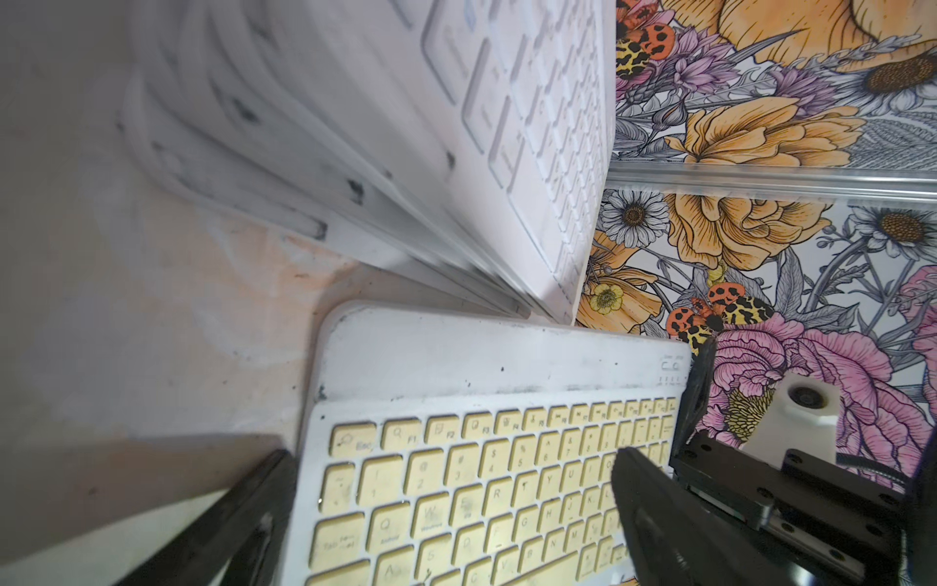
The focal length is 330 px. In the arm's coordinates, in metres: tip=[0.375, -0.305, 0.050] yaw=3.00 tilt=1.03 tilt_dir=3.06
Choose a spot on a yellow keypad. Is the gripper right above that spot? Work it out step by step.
Yellow keypad: pixel (487, 488)
Spot straight below the gripper: (378, 424)
Offset right in the image ≈ 0.034 m
Offset up in the image ≈ -0.052 m
Image right, in the arm's axes = (cos(yaw), sin(yaw)) = (cos(3.00), sin(3.00)) = (-0.990, 0.141)
Image up, in the arm's axes = (-sin(yaw), cos(yaw)) = (-0.141, -0.990)
Move = offset right · image right + offset up · image up = 0.034 · (-0.990, 0.141) + (-0.052) · (-0.141, -0.990) = (-0.026, 0.056) m
Goal = tip + move = (0.375, -0.305) + (-0.026, 0.056) = (0.349, -0.249) m
Length of the move = √((-0.026)² + 0.056²) = 0.062 m
Lined up (within 0.02 m)? 0.062 ≥ 0.02, so no
